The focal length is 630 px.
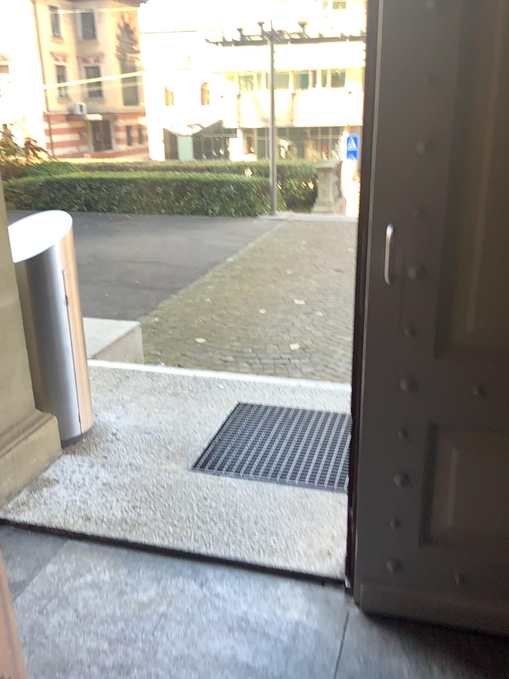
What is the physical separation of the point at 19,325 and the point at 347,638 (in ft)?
5.50

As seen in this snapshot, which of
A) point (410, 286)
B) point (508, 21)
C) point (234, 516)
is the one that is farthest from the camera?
point (234, 516)

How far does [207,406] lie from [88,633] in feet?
5.48

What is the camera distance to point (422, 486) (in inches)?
69.7

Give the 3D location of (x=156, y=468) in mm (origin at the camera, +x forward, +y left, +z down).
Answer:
(2826, 432, 572)

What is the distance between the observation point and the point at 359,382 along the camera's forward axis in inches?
70.8

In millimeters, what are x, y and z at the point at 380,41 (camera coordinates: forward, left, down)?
(1498, -301, -711)

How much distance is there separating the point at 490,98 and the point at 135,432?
2.32 metres

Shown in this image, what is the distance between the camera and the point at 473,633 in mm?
1863

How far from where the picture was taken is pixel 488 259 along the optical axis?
1530 mm

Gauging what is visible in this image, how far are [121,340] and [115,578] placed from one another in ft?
8.17

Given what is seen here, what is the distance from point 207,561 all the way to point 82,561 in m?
0.44

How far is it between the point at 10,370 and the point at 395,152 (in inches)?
69.8

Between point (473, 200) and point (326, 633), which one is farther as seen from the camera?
point (326, 633)

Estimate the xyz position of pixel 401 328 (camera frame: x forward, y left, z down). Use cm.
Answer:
(164, -38, -3)

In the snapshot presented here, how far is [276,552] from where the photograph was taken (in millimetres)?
2262

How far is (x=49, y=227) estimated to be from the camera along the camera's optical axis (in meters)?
2.69

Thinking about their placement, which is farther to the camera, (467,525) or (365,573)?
(365,573)

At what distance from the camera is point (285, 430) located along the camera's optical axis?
3.18m

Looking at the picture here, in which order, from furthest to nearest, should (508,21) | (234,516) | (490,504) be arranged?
1. (234,516)
2. (490,504)
3. (508,21)

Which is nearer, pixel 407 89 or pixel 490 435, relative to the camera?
pixel 407 89

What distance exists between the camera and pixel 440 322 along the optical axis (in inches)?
63.7

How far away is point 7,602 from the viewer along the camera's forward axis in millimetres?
1085
